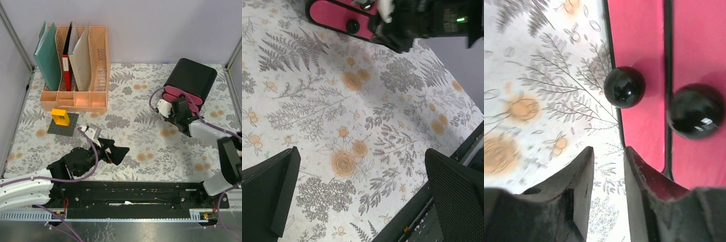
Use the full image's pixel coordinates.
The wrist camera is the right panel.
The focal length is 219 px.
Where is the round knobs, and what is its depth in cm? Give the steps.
Position in the image: (624, 86)
Endpoints: (624, 66), (624, 108)
Size in the image = 108 - 66 = 42 px
Real size ~ 2.9 cm
Depth = focal length * real size / size in the image = 219 * 2.9 / 42 = 15.1 cm
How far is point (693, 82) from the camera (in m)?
0.121
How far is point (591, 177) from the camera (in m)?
0.123
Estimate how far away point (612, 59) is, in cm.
18.1
